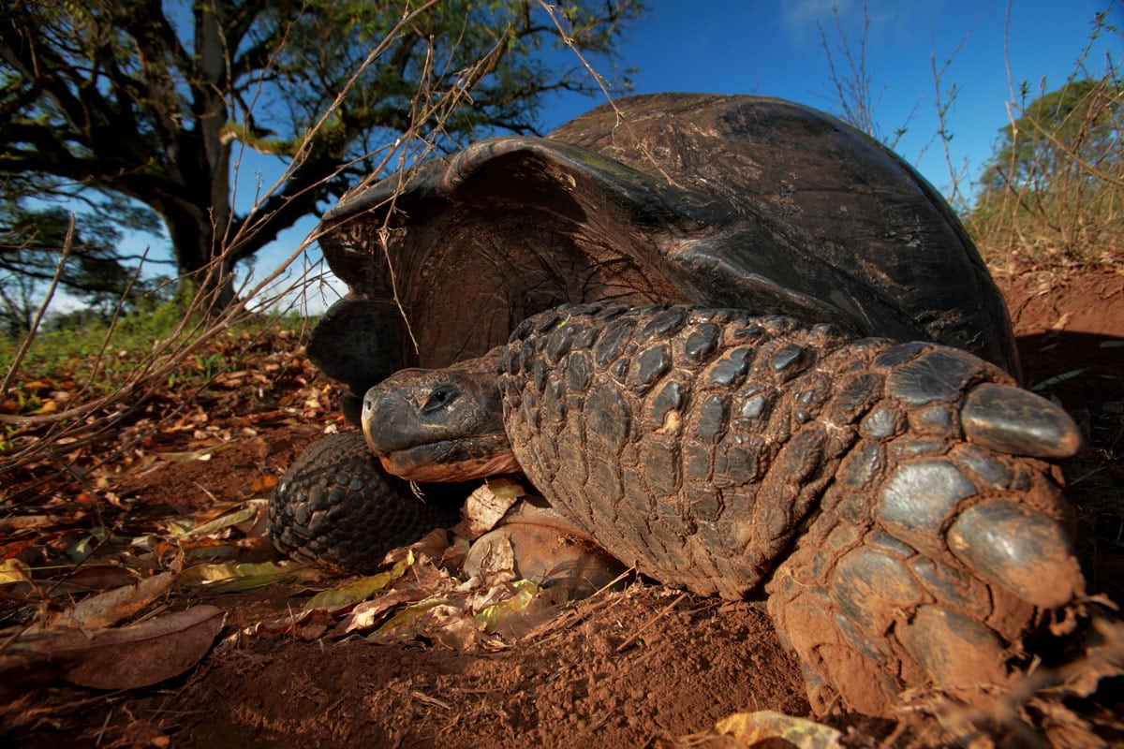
How far is the brown leaf at column 119, row 651 from me, looking through this camera, in centimeters?
About 50.1 centimetres.
From the image, estimate how long the brown leaf at column 119, row 651 really is. Use centimeters.
About 16.0 centimetres.
